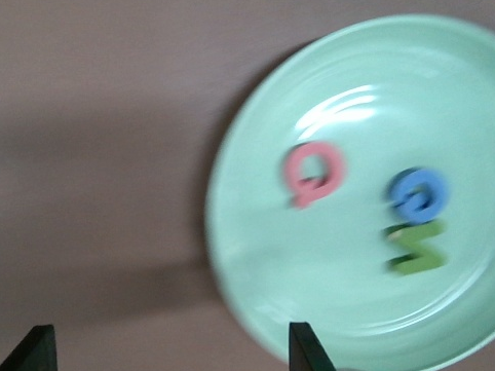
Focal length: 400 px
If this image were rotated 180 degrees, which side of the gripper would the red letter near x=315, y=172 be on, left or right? left
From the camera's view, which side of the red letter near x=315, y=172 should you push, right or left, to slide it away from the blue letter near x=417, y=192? right
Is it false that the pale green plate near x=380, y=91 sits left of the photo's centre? yes
